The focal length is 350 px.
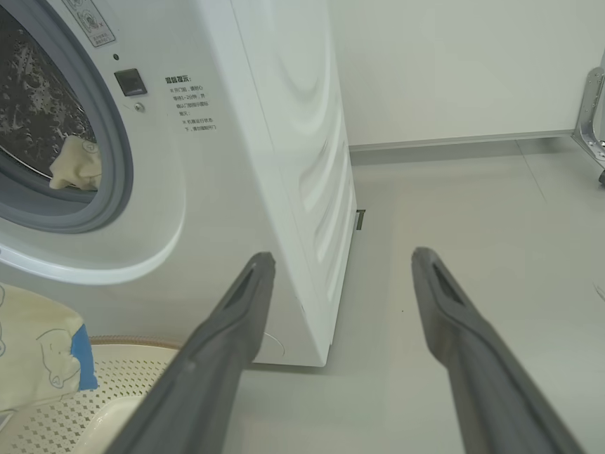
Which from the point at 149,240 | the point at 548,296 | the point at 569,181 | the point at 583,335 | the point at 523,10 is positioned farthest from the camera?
the point at 569,181

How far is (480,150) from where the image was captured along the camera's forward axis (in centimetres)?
91.3

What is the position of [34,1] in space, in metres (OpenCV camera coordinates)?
(-0.211, -0.179, 0.284)

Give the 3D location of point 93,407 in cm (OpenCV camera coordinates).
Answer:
(-33.1, 28.8, 59.4)

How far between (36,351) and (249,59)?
0.887 feet

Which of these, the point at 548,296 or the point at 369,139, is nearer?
the point at 548,296

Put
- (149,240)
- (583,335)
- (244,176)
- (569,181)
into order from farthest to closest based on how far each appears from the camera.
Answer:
(569,181) → (583,335) → (149,240) → (244,176)

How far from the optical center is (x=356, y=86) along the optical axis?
31.89 inches

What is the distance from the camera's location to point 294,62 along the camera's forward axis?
40.7 cm

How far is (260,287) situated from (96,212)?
0.413 metres

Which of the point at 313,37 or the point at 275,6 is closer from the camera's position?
the point at 275,6

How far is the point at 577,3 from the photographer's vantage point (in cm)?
63.6

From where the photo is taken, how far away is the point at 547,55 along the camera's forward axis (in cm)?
70.6

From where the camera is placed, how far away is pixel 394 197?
849mm

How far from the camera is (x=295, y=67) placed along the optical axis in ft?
1.351

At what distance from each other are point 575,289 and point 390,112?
1.805ft

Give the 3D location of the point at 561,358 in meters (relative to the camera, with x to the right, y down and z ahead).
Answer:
(0.388, 0.200, 0.481)

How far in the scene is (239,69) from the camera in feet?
0.942

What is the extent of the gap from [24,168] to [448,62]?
2.675ft

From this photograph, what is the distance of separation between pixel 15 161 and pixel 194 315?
34.1 cm

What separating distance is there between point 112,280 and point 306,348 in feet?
0.921

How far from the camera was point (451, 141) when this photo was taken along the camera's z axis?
86.9cm

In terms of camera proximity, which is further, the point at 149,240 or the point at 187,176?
the point at 149,240
